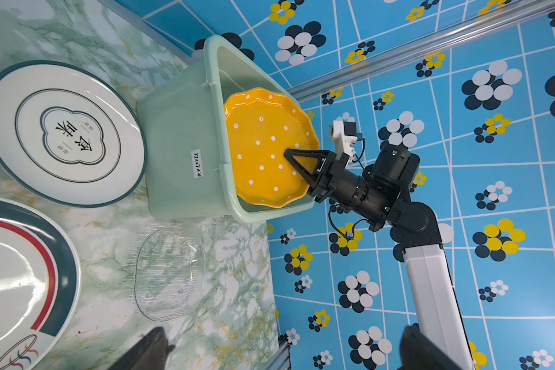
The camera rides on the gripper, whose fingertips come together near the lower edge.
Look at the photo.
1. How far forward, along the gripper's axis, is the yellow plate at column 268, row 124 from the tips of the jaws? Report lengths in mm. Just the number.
385
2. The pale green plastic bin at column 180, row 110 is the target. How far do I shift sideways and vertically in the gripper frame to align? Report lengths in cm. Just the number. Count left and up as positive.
[+14.6, +3.3]
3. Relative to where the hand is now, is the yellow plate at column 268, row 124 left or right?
left
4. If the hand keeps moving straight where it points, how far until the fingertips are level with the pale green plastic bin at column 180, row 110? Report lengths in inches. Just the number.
12.5
